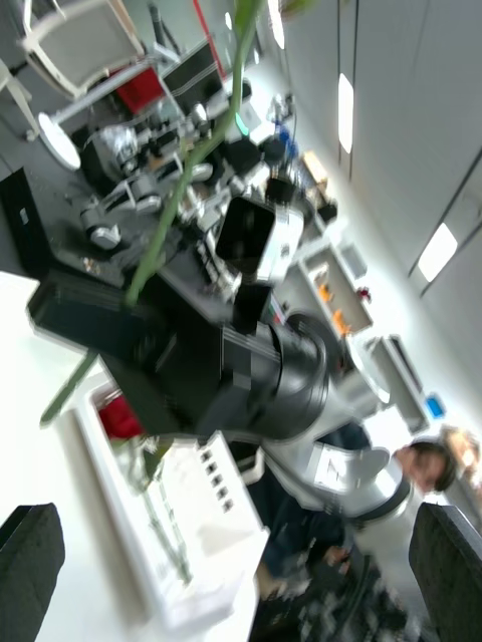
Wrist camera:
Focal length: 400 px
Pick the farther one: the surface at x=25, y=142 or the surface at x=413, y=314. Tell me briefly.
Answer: I think the surface at x=413, y=314.
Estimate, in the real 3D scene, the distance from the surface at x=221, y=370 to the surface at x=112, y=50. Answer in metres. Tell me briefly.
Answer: The distance is about 2.97 m.
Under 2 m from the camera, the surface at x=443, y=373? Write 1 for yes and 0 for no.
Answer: 0
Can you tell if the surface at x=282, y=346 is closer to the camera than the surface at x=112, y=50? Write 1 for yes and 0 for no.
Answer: 1
